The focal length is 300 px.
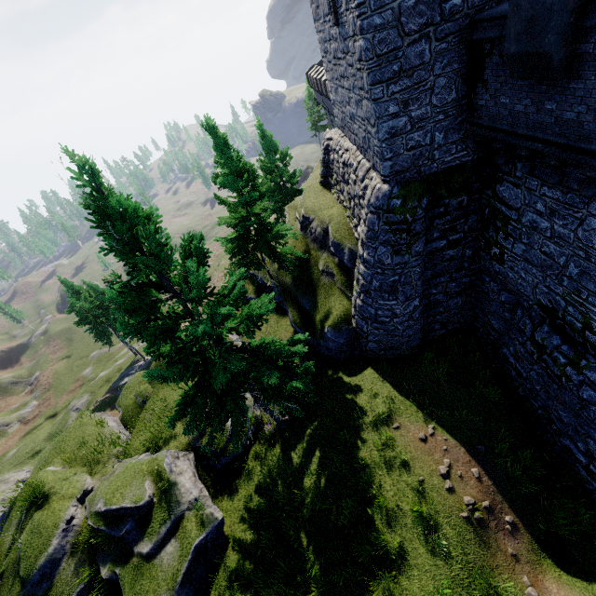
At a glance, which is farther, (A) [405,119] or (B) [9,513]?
(B) [9,513]

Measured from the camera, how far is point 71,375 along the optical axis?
5716 cm

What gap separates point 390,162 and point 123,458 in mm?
17882

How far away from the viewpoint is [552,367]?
998 centimetres

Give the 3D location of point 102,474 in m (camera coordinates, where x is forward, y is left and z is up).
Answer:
(14.80, 9.69, -8.76)

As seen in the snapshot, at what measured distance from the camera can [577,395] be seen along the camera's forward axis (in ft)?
30.1

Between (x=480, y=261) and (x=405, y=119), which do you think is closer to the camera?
(x=405, y=119)

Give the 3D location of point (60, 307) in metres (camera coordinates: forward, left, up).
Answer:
(79.31, 63.33, -2.60)

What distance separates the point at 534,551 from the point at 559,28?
13.1m

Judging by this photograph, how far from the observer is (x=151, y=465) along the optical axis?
12820 millimetres

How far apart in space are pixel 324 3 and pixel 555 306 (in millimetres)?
14083

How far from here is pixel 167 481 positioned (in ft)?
39.9

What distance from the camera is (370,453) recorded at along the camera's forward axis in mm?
11289

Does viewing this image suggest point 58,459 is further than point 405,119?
Yes

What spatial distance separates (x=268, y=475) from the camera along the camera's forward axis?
12688 mm

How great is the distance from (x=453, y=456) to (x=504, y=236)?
8093mm

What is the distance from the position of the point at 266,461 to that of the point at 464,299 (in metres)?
11.7

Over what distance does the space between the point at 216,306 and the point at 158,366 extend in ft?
49.0

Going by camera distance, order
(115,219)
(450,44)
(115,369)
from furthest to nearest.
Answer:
(115,369) → (450,44) → (115,219)

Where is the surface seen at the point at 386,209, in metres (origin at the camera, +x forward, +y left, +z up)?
(11.05, -3.26, 3.26)

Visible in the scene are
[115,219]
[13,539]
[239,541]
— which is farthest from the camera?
[13,539]

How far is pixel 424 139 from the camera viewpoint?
10156 mm

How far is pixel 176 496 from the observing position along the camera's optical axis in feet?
38.9
